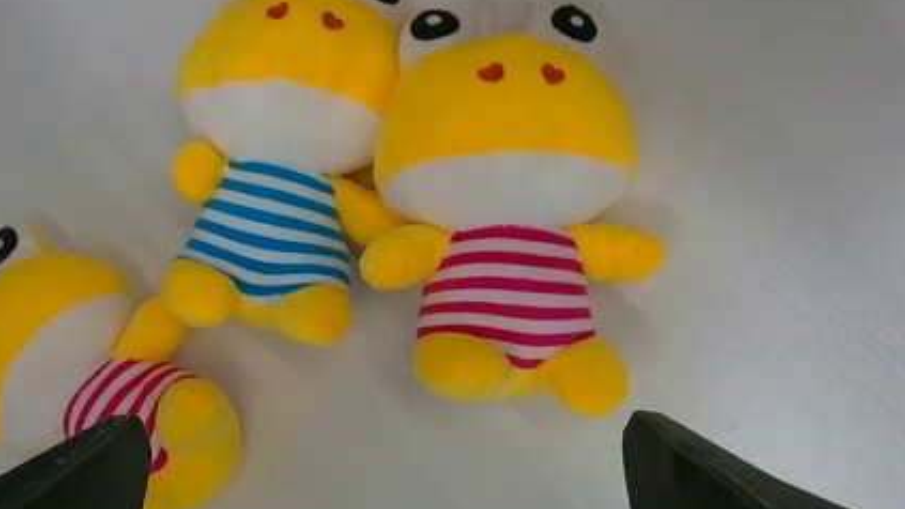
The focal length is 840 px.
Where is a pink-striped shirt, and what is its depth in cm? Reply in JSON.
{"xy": [510, 285], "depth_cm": 37.5}
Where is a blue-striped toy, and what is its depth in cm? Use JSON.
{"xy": [287, 80], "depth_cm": 39.3}
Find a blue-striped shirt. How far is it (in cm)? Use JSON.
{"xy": [268, 229], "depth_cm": 41.4}
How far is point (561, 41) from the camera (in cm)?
38.9
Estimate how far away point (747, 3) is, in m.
0.41
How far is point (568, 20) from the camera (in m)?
0.40
